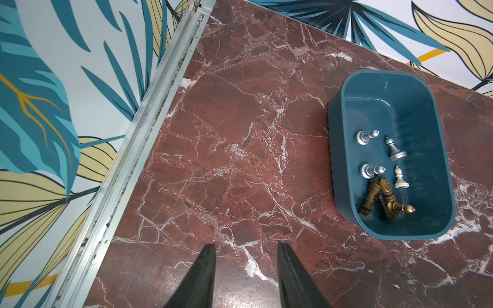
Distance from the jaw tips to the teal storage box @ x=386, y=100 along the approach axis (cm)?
Around 28.4 cm forward.

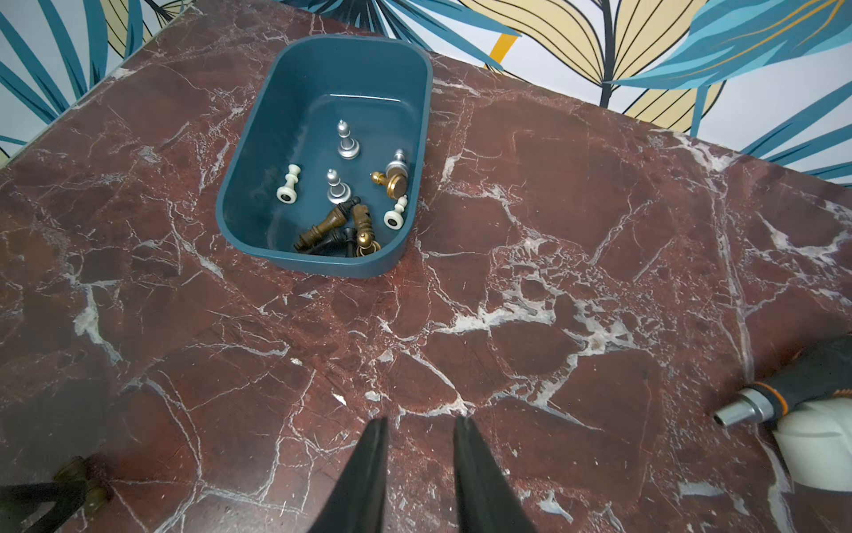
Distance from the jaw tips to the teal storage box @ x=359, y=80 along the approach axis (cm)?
Around 34.8 cm forward.

